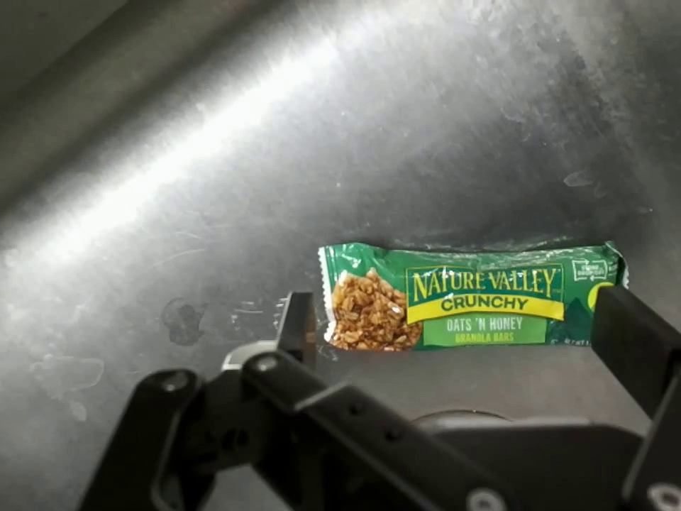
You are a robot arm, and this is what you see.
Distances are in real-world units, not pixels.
Q: Length of the straight line joining the point at (45, 363) and the point at (494, 285)?
A: 220mm.
Q: Please report the distance between the lens and the point at (577, 381).
A: 251mm.
Q: What's the distance to the point at (169, 353) from the camera position?
A: 260mm.
Q: The point at (496, 79) closer than 300mm to the lens? Write 1 for yes and 0 for no.
A: 1
Q: Please determine whether the point at (494, 285) is closer to the camera than the point at (598, 394). Write 1 for yes and 0 for no.
A: 1
Q: 400mm — is the point at (572, 384) closer than that to the camera? Write 1 for yes and 0 for no.
A: 1
